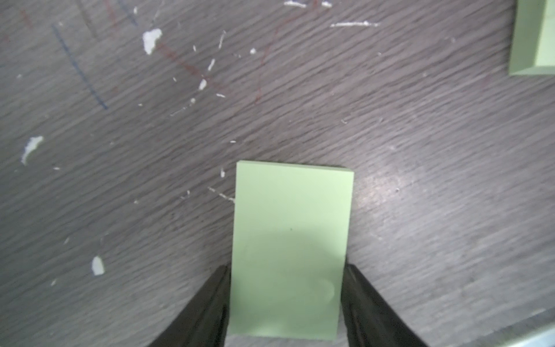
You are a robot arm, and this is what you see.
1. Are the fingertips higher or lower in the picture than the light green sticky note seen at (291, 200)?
lower
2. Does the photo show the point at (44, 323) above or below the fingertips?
below
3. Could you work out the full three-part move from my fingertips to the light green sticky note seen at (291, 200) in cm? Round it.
0 centimetres to the right, 4 centimetres up, 1 centimetre forward
